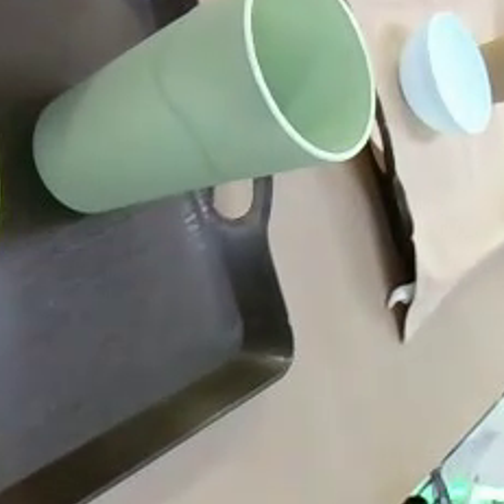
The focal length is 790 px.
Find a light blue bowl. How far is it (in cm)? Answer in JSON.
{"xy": [446, 86], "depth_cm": 67.0}
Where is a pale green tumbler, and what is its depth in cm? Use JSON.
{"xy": [256, 86], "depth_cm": 28.3}
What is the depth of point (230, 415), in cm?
48.4
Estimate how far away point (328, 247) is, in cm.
59.4
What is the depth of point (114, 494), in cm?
40.0
